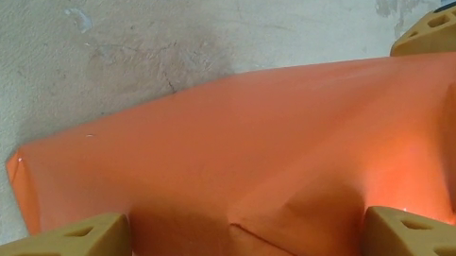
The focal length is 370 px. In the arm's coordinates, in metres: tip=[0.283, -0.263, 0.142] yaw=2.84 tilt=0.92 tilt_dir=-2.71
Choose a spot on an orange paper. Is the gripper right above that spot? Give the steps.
Orange paper: at (244, 178)
Spot straight below the gripper: (243, 225)
Gap right in the image ≈ -0.011 m
Gap up in the image ≈ 0.014 m
Image right, in the arm's axes = (cos(yaw), sin(yaw)) = (cos(2.84), sin(2.84)) = (-0.955, 0.297)
Image up, in the arm's axes = (-sin(yaw), cos(yaw)) = (-0.297, -0.955)
Move = gap right × image right + gap up × image up = -0.011 × (-0.955, 0.297) + 0.014 × (-0.297, -0.955) = (0.006, -0.017) m
Goal = tip + move = (0.283, -0.263) + (0.006, -0.017) = (0.289, -0.280) m
Distance to move = √(0.006² + (-0.017)²) = 0.018 m
Lined up (within 0.02 m)? 0.018 < 0.02, so yes
